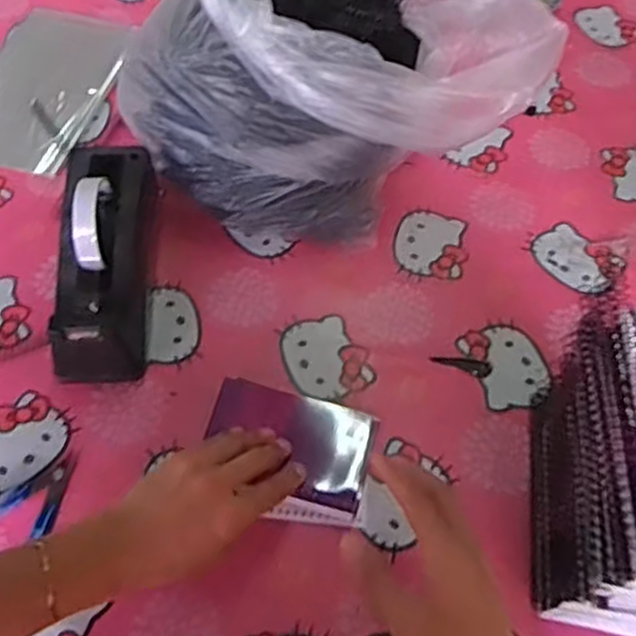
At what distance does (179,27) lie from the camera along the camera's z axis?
2.152ft

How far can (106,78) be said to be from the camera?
0.851m

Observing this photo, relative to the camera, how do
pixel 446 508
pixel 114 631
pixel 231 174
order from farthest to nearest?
pixel 231 174 → pixel 114 631 → pixel 446 508

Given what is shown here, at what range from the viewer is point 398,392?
0.676 metres

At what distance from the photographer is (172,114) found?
671 mm

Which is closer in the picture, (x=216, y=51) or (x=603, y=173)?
(x=216, y=51)

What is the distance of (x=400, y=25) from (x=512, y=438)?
415mm

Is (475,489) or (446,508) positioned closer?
(446,508)

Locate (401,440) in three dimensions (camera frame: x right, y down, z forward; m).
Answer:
(0.070, 0.099, 0.655)

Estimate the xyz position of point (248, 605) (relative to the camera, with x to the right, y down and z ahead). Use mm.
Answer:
(-54, 210, 602)

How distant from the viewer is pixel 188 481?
1.787ft

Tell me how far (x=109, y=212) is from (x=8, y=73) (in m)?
0.364

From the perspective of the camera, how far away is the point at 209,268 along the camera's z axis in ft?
2.408

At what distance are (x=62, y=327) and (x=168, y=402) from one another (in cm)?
12.2

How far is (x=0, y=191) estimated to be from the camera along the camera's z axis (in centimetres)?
76.7

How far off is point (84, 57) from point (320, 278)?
43.5 cm

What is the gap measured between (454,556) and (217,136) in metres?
0.404

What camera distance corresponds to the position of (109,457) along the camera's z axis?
0.641m

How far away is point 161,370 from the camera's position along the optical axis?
67.9cm

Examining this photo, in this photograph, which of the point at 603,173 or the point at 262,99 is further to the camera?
the point at 603,173

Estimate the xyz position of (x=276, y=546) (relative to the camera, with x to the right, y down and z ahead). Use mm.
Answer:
(-34, 175, 624)

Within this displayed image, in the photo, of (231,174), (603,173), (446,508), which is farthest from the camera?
(603,173)

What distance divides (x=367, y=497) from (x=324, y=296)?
19.0cm
